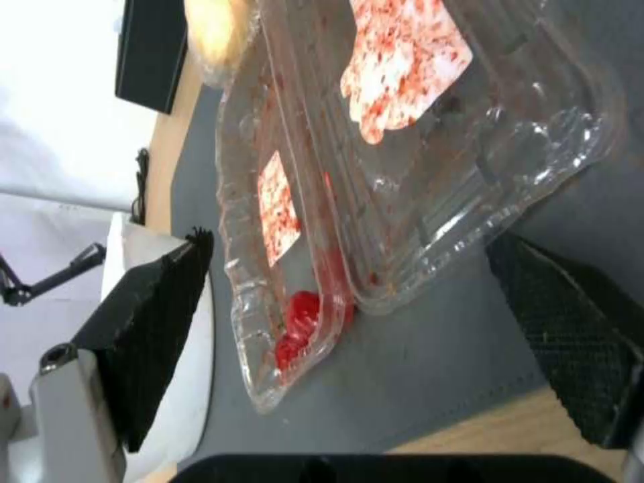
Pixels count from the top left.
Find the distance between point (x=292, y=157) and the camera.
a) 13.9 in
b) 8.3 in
b)
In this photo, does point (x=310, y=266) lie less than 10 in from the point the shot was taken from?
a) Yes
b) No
a)
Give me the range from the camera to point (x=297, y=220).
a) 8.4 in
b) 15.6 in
a)
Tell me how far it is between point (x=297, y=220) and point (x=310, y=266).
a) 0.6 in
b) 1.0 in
b)
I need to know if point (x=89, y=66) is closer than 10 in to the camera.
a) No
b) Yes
a)
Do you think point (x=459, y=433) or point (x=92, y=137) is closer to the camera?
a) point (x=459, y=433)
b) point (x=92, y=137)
a)
